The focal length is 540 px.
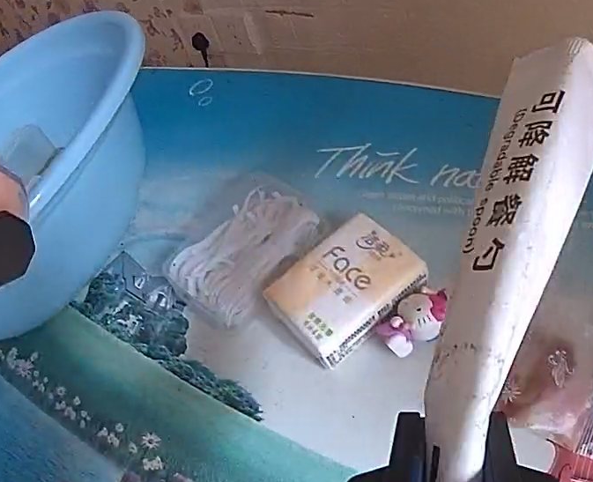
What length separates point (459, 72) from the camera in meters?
0.779

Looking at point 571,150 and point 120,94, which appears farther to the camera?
point 120,94

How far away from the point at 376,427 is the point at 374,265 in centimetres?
7.5

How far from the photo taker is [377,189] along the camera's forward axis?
0.308 metres

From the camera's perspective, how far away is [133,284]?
322 mm

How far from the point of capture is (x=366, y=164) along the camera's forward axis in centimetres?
32.2

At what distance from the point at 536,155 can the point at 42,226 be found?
24.5cm

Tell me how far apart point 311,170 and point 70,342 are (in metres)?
0.185

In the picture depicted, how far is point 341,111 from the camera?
35.8 centimetres

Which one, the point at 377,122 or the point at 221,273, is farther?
the point at 377,122

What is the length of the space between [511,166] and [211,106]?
328 mm

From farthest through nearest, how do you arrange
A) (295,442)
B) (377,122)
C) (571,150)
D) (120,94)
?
(377,122) > (120,94) > (295,442) > (571,150)

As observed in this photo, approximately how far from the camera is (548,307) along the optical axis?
9.18 inches

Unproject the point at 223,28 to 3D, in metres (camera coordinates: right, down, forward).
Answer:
(-0.156, -0.395, 0.962)

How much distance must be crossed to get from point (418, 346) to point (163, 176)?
0.728ft

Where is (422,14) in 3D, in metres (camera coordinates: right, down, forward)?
(0.166, -0.334, 0.725)

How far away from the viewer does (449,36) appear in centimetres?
73.3

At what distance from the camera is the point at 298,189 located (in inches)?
12.83

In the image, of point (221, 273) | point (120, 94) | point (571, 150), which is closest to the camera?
point (571, 150)

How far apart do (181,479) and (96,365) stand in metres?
0.093

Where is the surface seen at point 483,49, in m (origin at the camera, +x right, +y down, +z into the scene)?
(0.258, -0.285, 0.719)

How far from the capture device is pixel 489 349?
0.330ft
